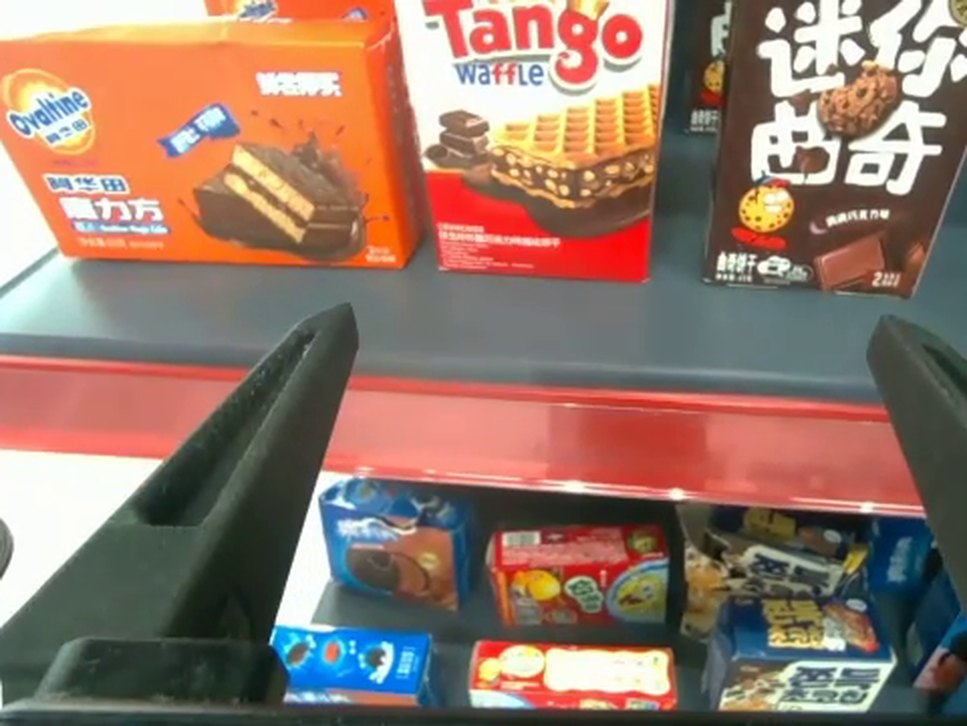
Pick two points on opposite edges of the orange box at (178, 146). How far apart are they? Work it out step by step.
True size ≈ 17.2 cm
Edge pixels: (6, 149), (403, 143)
Apparent size = √((403 − 6)² + (149 − 143)²) = 397 px
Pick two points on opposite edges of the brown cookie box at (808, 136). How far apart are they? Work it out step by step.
True size ≈ 9.3 cm
Edge pixels: (718, 127), (966, 152)
Apparent size = √((966 − 718)² + (152 − 127)²) = 249 px
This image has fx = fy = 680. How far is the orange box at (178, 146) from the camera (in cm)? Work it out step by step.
Distance = focal length × true size / apparent size = 680 × 17.2 / 397 = 29.5 cm
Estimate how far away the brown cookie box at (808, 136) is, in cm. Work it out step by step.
Distance = focal length × true size / apparent size = 680 × 9.3 / 249 = 25.4 cm
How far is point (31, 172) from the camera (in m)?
0.296
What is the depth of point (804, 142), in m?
0.255
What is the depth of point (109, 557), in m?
0.074
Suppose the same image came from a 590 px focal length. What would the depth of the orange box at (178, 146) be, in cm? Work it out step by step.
Distance = focal length × true size / apparent size = 590 × 17.2 / 397 = 25.6 cm
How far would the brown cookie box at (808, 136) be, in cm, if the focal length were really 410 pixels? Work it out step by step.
Distance = focal length × true size / apparent size = 410 × 9.3 / 249 = 15.3 cm
